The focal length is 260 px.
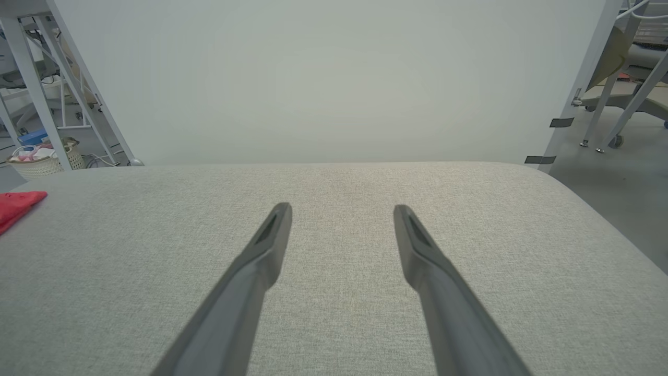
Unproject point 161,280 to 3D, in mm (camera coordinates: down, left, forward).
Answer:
(98, 180, 265)

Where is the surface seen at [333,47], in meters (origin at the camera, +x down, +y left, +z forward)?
(-0.292, -0.001, 0.532)

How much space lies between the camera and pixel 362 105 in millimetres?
593

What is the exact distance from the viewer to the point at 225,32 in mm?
549

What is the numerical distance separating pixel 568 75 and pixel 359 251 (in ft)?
1.856

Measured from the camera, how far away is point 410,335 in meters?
0.214

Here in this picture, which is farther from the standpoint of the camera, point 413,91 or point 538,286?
point 413,91

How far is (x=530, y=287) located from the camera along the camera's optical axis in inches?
9.70

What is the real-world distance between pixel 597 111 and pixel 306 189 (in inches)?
72.81

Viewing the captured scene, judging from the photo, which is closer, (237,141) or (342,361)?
(342,361)

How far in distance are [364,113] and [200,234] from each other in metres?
0.440

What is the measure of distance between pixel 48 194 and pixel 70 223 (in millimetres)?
161

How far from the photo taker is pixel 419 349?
20.5 centimetres

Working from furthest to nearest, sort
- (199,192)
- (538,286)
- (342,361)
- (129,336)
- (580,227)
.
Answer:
(199,192) → (580,227) → (538,286) → (129,336) → (342,361)

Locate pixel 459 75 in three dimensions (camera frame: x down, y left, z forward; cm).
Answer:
(-23.0, -26.1, 52.4)

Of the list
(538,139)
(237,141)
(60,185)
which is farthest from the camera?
(237,141)

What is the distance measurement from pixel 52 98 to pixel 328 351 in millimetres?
3183

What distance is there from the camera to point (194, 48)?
0.581m

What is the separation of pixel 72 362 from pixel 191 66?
60.8cm

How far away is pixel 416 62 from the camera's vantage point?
1.717 ft

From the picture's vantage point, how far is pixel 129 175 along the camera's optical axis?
475 millimetres

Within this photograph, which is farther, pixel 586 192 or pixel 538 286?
pixel 586 192

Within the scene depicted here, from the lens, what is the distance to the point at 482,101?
0.546 m
